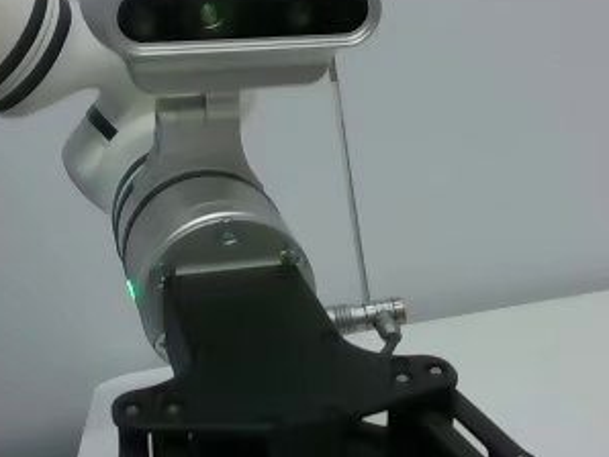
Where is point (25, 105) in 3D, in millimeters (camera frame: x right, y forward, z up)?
(-123, 548, 55)

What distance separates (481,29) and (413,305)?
0.651ft

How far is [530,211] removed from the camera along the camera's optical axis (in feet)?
2.85

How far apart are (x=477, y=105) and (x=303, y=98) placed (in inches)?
4.70

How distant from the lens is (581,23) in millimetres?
838

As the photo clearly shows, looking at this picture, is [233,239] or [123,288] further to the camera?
[123,288]

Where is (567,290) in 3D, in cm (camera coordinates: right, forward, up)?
(18.8, 88.3, -4.5)

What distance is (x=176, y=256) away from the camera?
470 millimetres

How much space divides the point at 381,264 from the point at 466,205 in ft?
0.24

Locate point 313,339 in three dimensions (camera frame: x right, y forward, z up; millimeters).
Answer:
(3, 413, -37)

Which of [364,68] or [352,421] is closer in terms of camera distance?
[352,421]

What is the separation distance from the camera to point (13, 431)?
86.4 centimetres

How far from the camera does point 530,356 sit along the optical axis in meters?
0.79

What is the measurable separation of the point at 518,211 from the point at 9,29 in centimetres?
45.0

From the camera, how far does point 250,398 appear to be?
0.38 metres

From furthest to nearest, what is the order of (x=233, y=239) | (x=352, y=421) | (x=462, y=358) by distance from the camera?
(x=462, y=358)
(x=233, y=239)
(x=352, y=421)

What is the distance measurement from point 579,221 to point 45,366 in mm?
386

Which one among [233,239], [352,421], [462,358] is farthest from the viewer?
[462,358]

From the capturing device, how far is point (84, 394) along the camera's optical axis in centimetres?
86.2

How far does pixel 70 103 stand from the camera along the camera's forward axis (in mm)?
816

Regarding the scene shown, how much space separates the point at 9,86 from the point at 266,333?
7.40 inches

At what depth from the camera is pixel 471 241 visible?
87.0cm
